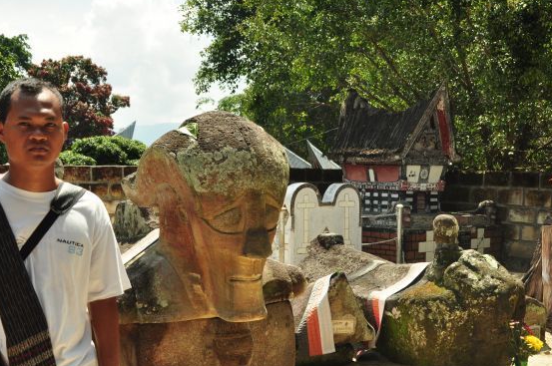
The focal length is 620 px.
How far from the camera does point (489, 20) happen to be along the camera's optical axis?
11301 millimetres

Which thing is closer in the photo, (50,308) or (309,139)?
(50,308)

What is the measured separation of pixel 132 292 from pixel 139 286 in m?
0.04

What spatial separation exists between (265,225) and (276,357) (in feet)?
3.29

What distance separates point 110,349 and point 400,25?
11533mm

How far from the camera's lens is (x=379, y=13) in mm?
12569

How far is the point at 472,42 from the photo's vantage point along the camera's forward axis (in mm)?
12319

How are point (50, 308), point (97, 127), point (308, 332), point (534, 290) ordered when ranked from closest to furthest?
1. point (50, 308)
2. point (308, 332)
3. point (534, 290)
4. point (97, 127)

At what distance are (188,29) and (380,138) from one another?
11.6 m

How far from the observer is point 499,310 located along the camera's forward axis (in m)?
5.79

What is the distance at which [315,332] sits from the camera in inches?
224

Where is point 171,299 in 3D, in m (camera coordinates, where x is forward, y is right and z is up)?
(2.76, -0.47, -0.52)

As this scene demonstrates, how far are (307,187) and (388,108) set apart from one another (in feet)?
23.3

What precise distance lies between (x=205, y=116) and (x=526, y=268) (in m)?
10.2

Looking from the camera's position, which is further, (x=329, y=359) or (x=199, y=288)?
(x=329, y=359)

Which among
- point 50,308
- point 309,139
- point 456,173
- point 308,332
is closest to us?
point 50,308

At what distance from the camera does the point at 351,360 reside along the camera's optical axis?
6079 mm

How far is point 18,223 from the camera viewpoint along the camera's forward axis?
6.75 feet

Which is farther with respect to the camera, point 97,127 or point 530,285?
point 97,127

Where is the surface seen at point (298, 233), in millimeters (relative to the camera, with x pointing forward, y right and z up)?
(8195, 307, -680)

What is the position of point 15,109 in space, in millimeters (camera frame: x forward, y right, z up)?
(2114, -880, 249)

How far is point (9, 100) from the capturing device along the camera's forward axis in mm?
2129

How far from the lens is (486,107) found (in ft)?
39.7
